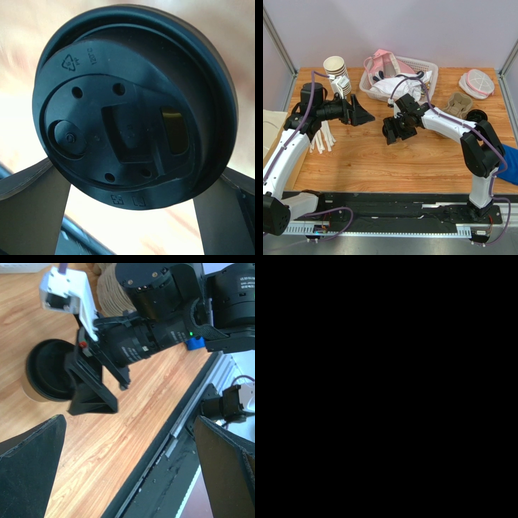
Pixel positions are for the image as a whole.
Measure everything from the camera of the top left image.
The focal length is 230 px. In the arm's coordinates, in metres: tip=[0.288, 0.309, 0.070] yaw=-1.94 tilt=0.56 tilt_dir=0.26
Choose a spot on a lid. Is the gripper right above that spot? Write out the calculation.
Lid: pixel (130, 100)
Spot straight below the gripper: (129, 152)
Error right in the image ≈ 0.020 m
Error up in the image ≈ 0.053 m
Image right, in the arm's axes = (cos(yaw), sin(yaw)) = (cos(-1.94), sin(-1.94)) = (-0.361, -0.933)
Image up, in the arm's axes = (-sin(yaw), cos(yaw)) = (0.933, -0.361)
Move = error right × image right + error up × image up = 0.020 × (-0.361, -0.933) + 0.053 × (0.933, -0.361) = (0.042, -0.038) m
Target = tip + move = (0.288, 0.309) + (0.042, -0.038) = (0.330, 0.271) m
Length of the move = √(0.042² + (-0.038)²) = 0.057 m
Lined up (within 0.02 m)? 0.057 ≥ 0.02, so no
